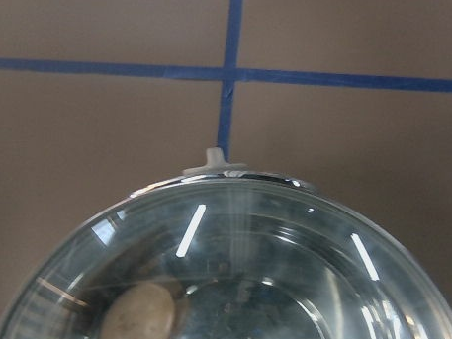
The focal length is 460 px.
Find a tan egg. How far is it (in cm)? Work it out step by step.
Location: (135, 329)
Edges: (104, 315), (168, 337)
Size in the image = sqrt((168 - 104)^2 + (337 - 315)^2) = 68 px
Real size: about 4.0 cm
Depth = focal length * real size / size in the image = 460 * 4.0 / 68 = 27.1 cm
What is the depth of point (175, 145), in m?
0.361
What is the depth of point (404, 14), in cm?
35.3
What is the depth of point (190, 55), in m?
0.361
